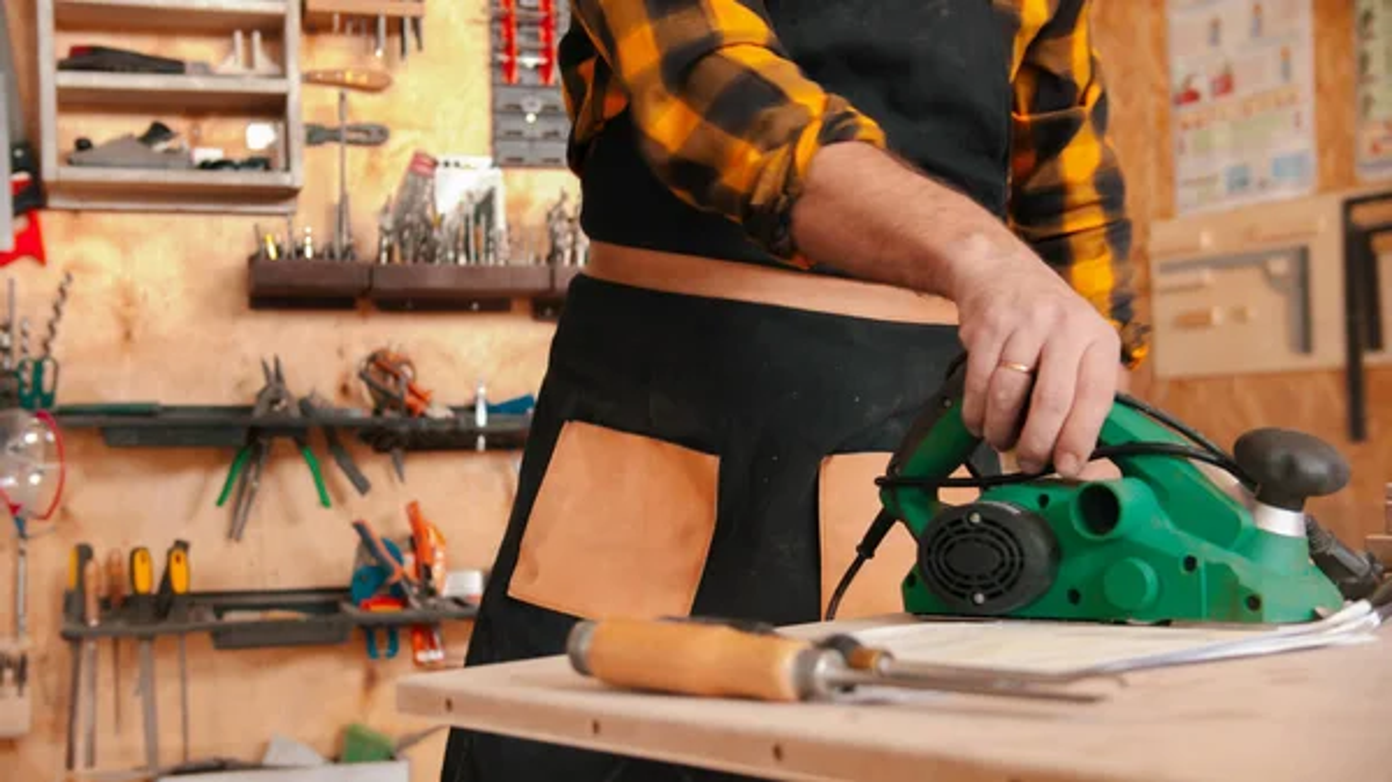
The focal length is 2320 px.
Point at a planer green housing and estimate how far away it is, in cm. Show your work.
Location: (1117, 527)
Edge pixels: (885, 509), (1302, 532)
Size in the image = √((1302 − 885)² + (532 − 509)²) = 418 px
True size ≈ 22.1 cm
Depth = focal length × true size / size in the image = 2320 × 22.1 / 418 = 122.7 cm
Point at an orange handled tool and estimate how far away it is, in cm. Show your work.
Location: (386, 560)
Edge pixels: (356, 520), (416, 599)
Size in the image = √((416 − 356)² + (599 − 520)²) = 99 px
True size ≈ 10.3 cm
Depth = focal length × true size / size in the image = 2320 × 10.3 / 99 = 241.4 cm
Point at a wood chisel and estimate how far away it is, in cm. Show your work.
Location: (771, 662)
Edge pixels: (567, 648), (1096, 694)
Size in the image = √((1096 − 567)² + (694 − 648)²) = 531 px
True size ≈ 24.3 cm
Depth = focal length × true size / size in the image = 2320 × 24.3 / 531 = 106.2 cm
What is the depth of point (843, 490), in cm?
135.3
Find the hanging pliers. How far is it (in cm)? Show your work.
Location: (261, 449)
Edge pixels: (240, 539), (279, 358)
Size in the image = √((279 − 240)² + (539 − 358)²) = 185 px
True size ≈ 19.1 cm
Depth = focal length × true size / size in the image = 2320 × 19.1 / 185 = 239.5 cm
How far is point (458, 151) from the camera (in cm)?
256.6
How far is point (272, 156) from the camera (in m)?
2.454
